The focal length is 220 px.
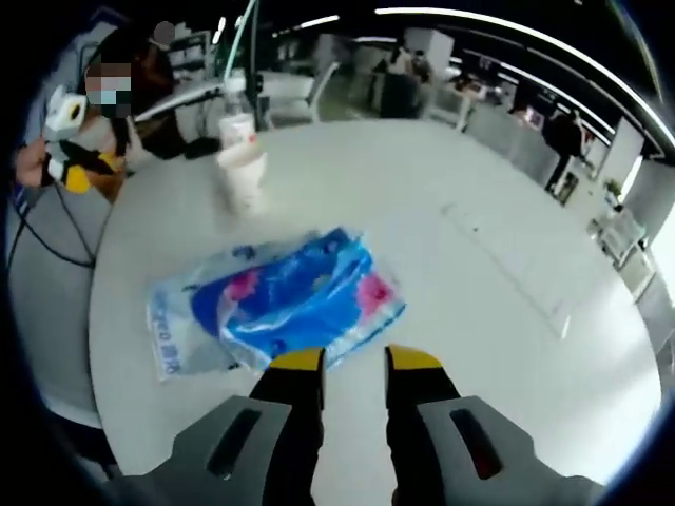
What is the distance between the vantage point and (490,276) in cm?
25.7

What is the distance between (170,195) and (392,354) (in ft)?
1.375

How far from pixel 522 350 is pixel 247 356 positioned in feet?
0.944

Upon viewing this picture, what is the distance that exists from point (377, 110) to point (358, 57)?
1.172 meters

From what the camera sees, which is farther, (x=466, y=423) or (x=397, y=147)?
(x=397, y=147)

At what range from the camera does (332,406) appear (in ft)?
0.478

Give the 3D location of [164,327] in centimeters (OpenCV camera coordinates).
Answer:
(-17.3, 7.5, 14.7)

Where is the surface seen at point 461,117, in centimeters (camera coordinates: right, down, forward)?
(128.4, -147.8, 198.8)

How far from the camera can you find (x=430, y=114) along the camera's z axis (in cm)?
221.7

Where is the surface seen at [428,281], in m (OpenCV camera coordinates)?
(0.092, 0.039, 0.241)

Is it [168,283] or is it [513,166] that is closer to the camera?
[168,283]

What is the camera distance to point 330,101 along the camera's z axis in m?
3.296

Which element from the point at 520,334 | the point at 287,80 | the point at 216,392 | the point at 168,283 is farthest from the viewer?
the point at 287,80

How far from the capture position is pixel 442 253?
274 mm

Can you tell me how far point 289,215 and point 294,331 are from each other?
0.173 metres

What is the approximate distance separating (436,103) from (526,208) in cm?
240.7

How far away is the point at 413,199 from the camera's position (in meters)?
0.349

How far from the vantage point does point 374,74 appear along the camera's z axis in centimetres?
289.9

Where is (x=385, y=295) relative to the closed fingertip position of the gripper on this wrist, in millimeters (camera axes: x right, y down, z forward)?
(18, -18, 45)

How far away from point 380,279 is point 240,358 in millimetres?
124

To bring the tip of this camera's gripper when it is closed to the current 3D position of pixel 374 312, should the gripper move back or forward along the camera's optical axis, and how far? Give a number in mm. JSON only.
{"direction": "forward", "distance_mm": 42}

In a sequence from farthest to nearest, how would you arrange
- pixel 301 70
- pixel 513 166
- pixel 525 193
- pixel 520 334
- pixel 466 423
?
1. pixel 301 70
2. pixel 513 166
3. pixel 525 193
4. pixel 520 334
5. pixel 466 423

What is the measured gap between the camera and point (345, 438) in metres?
0.128

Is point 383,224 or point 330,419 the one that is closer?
point 330,419

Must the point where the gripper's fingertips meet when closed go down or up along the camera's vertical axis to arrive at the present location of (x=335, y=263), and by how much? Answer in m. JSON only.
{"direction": "up", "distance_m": 0.044}

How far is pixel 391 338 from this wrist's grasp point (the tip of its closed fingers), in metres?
0.077

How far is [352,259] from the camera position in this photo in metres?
0.165
